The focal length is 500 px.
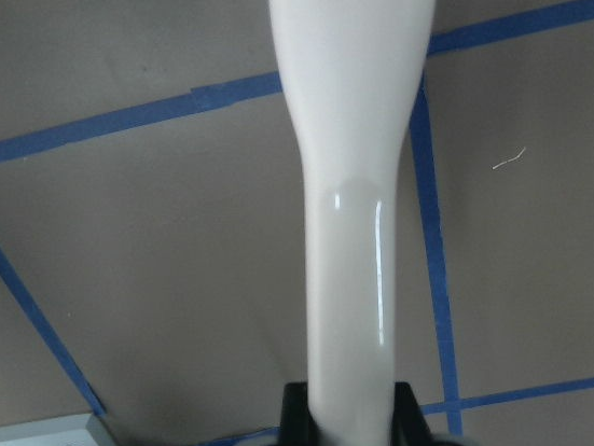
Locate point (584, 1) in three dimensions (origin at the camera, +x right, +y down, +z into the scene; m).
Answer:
(0.121, -0.093, 0.209)

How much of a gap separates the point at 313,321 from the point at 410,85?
0.066 m

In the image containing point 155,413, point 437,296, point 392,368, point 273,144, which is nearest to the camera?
point 392,368

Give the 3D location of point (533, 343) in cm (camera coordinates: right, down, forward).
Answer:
(14.7, 7.5, 30.6)

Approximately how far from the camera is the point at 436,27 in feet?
0.707

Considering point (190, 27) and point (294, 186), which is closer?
point (190, 27)

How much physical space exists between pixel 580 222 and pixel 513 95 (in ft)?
0.278

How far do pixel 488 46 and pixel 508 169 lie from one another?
6.2 centimetres

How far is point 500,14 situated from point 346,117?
131 mm

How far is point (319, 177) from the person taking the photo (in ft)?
0.424

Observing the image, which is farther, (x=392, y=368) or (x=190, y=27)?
(x=190, y=27)

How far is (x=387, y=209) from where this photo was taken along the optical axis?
0.130 m

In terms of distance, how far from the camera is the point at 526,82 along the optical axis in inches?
8.90

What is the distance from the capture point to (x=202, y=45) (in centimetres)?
22.0

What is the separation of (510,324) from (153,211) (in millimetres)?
218

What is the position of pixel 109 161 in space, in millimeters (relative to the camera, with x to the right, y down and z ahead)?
(-91, -30, 247)

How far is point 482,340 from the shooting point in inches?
12.01

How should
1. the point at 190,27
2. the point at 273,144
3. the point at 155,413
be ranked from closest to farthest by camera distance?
the point at 190,27 < the point at 273,144 < the point at 155,413

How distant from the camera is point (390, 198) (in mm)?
131

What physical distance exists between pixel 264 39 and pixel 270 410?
24.1 centimetres

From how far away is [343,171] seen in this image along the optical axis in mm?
126

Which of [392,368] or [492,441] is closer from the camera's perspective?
[392,368]

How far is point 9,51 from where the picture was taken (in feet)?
0.726
